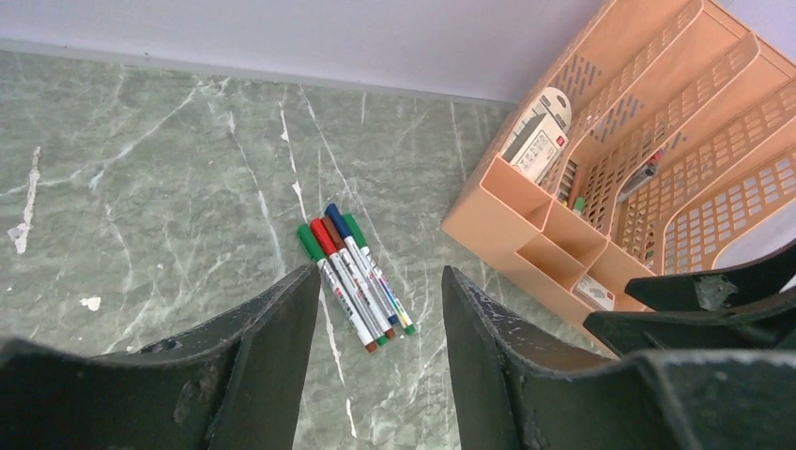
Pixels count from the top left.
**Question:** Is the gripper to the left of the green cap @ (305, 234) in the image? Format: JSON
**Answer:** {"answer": false}

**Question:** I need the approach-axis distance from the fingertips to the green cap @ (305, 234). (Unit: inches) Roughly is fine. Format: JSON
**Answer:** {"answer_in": 7}

